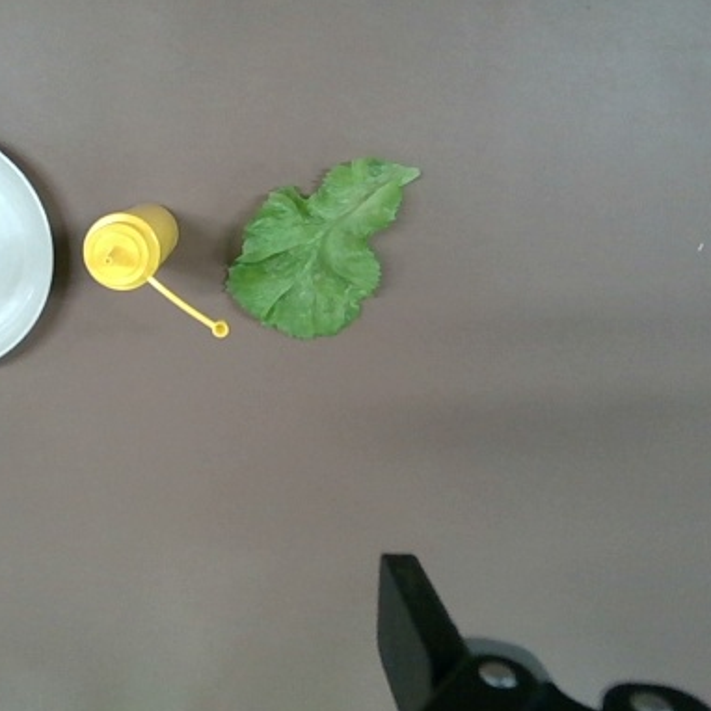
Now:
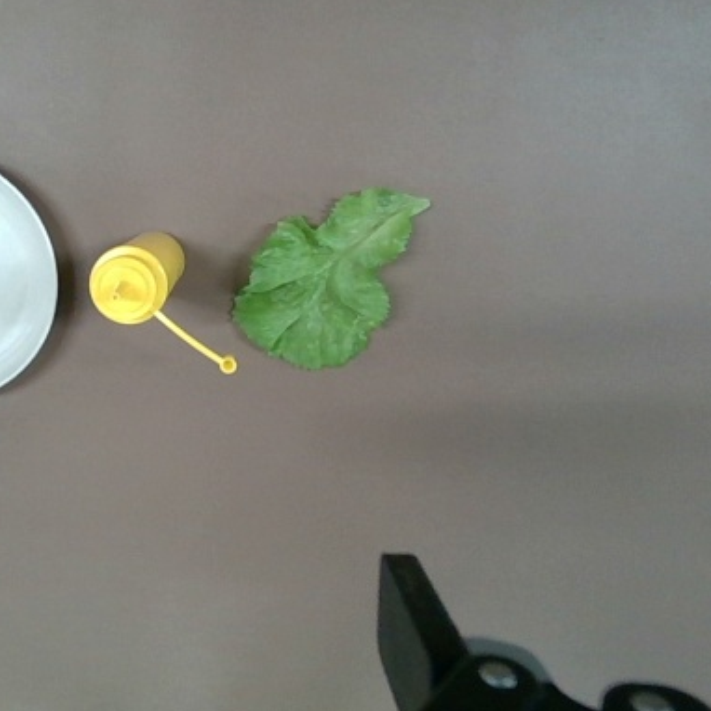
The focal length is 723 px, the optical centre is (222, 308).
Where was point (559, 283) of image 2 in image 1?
[547, 251]
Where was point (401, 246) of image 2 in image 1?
[391, 215]
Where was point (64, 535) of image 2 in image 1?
[62, 504]
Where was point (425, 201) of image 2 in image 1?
[414, 171]
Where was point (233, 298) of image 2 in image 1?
[226, 269]
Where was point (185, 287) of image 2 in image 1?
[179, 259]
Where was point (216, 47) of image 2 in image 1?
[207, 19]
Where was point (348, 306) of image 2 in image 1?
[340, 275]
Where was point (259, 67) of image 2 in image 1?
[250, 39]
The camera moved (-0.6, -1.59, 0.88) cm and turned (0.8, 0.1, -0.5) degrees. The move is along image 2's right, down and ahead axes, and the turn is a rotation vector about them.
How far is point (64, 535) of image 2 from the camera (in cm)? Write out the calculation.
In image 1: (62, 504)
Lens distortion: small
Corrected for the turn = (62, 504) rotated by (-0.8, -0.1, 0.5) degrees = (58, 514)
Disparity in y = 514 − 535 = -21 px
Pixels from centre = 514 − 308 = 206 px
Depth = (focal length × move down − pixels from centre × move ahead) ÷ disparity = (723 × (-1.59) − 206 × 0.88) ÷ (-21) = (-1149.57 − 181.28) ÷ (-21) = -1330.85 ÷ (-21) = 63.4 cm
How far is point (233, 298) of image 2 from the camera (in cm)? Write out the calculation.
In image 1: (226, 269)
Lens distortion: small
Corrected for the turn = (226, 269) rotated by (-0.8, -0.1, 0.5) degrees = (225, 279)
Disparity in y = 279 − 298 = -19 px
Pixels from centre = 279 − 308 = -29 px
Depth = (focal length × move down − pixels from centre × move ahead) ÷ disparity = (723 × (-1.59) − (-29) × 0.88) ÷ (-19) = (-1149.57 − (-25.52)) ÷ (-19) = -1124.05 ÷ (-19) = 59.2 cm
